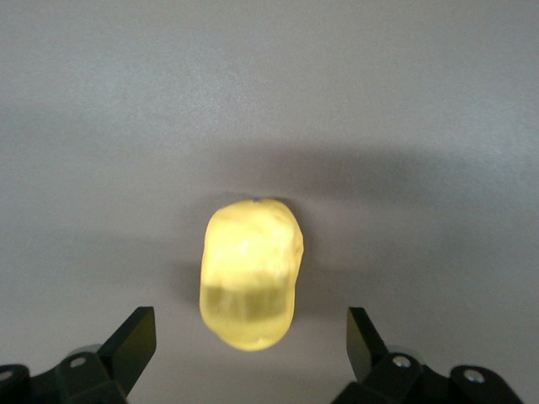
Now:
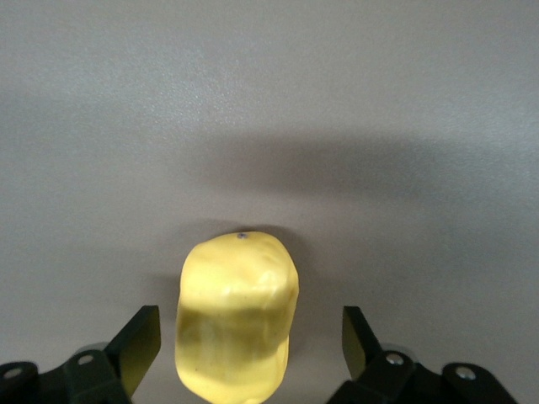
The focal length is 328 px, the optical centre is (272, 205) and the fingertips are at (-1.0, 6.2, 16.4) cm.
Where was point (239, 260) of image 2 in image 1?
[254, 219]
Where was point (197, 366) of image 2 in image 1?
[219, 309]
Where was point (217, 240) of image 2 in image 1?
[236, 204]
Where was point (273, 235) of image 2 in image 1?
[282, 203]
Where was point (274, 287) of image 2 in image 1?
[283, 241]
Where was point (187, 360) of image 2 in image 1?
[210, 304]
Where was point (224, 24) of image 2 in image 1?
[242, 27]
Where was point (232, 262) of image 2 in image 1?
[248, 220]
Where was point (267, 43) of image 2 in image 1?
[277, 42]
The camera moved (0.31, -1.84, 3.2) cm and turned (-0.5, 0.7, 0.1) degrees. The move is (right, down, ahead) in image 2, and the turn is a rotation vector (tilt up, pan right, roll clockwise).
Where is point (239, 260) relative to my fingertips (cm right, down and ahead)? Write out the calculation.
In image 1: (254, 219)
Lens distortion: small
With the camera's turn undone = (254, 219) rotated by (0.5, -0.7, -0.1) degrees = (250, 216)
Parallax in y = 216 - 260 = -44 px
Pixels from centre = 216 - 205 = 11 px
Depth = (focal length * move down - pixels from centre * move ahead) / parallax = (328 * (-1.84) - 11 * 3.2) / (-44) = (-603.52 - 35.2) / (-44) = -638.72 / (-44) = 14.5 cm
Right of the camera = (x - centre x) * depth / focal length = (239 - 272) * 14.5 / 328 = -1.5 cm
Down from the camera = (y - centre y) * depth / focal length = (260 - 205) * 14.5 / 328 = 2.4 cm
From the fingertips = (right, down, depth) - fingertips = (-1.5, 2.4, 14.5) - (-1.0, 6.2, 16.4) = (-0.5, -3.8, -1.9) cm
Is that point where the fingertips would close? no
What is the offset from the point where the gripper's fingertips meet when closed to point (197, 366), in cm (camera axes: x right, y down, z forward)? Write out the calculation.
In image 1: (219, 309)
Lens distortion: small
With the camera's turn undone = (219, 309) rotated by (0.5, -0.7, -0.1) degrees = (215, 306)
Parallax in y = 306 - 366 = -60 px
Pixels from centre = 306 - 205 = 101 px
Depth = (focal length * move down - pixels from centre * move ahead) / parallax = (328 * (-1.84) - 101 * 3.2) / (-60) = (-603.52 - 323.2) / (-60) = -926.72 / (-60) = 15.4 cm
Right of the camera = (x - centre x) * depth / focal length = (197 - 272) * 15.4 / 328 = -3.5 cm
Down from the camera = (y - centre y) * depth / focal length = (366 - 205) * 15.4 / 328 = 7.6 cm
From the fingertips = (right, down, depth) - fingertips = (-3.5, 7.6, 15.4) - (-1.0, 6.2, 16.4) = (-2.5, 1.4, -1.0) cm
Is that point where the fingertips would close? maybe
